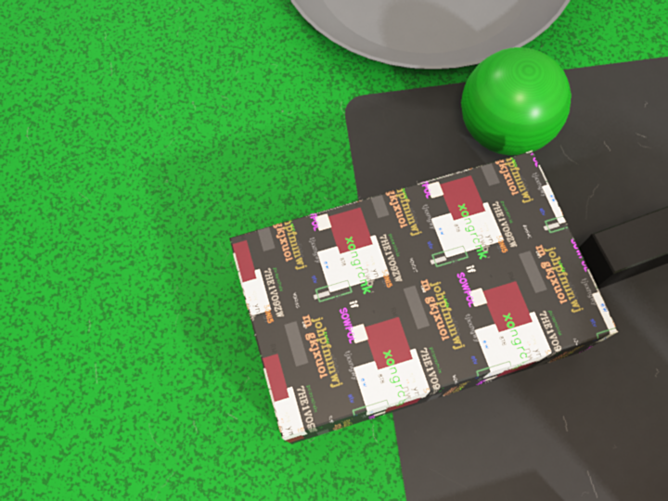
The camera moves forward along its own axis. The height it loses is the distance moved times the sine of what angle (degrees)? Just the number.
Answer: 70
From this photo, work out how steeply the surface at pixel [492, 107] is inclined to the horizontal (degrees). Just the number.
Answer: 51
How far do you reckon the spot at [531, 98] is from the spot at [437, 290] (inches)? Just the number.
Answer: 4
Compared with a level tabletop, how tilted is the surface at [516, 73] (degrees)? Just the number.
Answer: 11
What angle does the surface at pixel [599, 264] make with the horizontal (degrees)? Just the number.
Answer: 90
